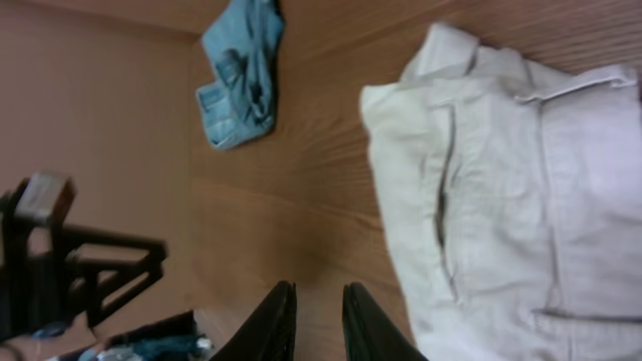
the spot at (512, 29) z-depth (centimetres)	26.1
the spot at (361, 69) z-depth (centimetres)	39.6
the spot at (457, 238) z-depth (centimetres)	23.9
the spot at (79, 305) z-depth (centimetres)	23.7
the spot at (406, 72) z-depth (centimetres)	30.7
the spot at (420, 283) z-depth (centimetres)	27.3
